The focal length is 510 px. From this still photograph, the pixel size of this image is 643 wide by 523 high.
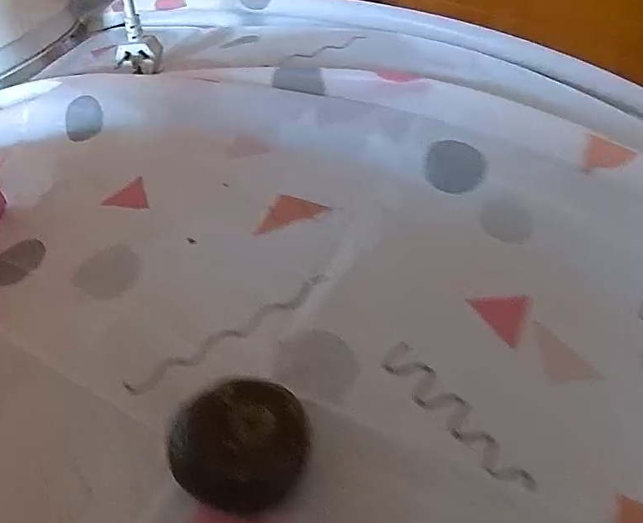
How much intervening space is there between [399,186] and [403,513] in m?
0.153

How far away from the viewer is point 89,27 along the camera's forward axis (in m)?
0.459

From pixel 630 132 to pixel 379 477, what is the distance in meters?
0.251

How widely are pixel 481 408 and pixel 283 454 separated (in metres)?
0.074

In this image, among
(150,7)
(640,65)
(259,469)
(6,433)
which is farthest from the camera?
(150,7)

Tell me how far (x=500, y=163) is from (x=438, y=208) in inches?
1.68

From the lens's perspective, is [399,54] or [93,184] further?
[399,54]

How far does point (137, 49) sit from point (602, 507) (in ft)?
1.275

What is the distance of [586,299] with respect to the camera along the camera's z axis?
0.199 m

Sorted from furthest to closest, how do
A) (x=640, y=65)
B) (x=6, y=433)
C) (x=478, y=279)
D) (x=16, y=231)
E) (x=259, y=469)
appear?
(x=640, y=65) → (x=16, y=231) → (x=478, y=279) → (x=6, y=433) → (x=259, y=469)

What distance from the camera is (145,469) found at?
15.3 cm

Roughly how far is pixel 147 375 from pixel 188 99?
17.3 centimetres

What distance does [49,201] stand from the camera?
25.5cm

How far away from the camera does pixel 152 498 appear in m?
0.146

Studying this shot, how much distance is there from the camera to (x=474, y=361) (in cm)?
18.0

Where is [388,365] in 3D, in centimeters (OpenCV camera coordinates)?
(2.4, 3.7, 18.0)

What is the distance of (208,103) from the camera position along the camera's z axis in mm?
280

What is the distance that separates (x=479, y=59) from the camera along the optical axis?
30.5 cm

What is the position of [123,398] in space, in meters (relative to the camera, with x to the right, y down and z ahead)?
(-0.072, 0.047, 0.171)

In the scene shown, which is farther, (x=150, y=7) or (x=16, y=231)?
(x=150, y=7)

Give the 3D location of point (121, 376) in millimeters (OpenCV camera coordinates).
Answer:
(-75, 40, 178)

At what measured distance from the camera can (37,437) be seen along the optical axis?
0.160 metres

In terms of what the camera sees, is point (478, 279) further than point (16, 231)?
No
